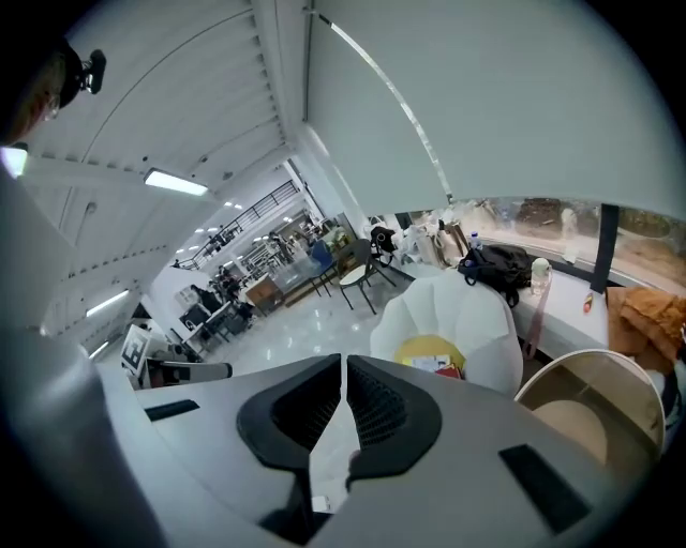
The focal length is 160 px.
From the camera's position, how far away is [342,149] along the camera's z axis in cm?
168.6

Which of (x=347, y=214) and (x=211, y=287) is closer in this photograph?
(x=347, y=214)

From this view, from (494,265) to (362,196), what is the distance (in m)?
1.913

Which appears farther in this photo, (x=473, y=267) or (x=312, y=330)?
(x=312, y=330)

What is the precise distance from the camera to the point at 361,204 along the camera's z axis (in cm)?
231.9

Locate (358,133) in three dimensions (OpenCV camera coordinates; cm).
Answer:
(13.1, -132.8, 120.7)

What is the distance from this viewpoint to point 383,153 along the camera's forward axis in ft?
3.735

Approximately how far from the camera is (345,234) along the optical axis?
256.6 cm

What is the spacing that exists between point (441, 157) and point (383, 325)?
1.104 metres

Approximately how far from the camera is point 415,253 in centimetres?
120.3

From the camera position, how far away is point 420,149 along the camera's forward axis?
0.797 metres

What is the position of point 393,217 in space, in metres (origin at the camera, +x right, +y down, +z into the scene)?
(0.617, -0.731, 1.903)

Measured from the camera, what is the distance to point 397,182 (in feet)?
4.095

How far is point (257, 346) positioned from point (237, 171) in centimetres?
332.5

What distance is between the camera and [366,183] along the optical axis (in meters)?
1.759

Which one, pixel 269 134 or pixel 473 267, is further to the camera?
pixel 269 134

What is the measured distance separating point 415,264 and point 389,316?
2.062ft

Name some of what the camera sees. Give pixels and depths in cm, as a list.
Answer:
- book [451,370]: 58.2 cm
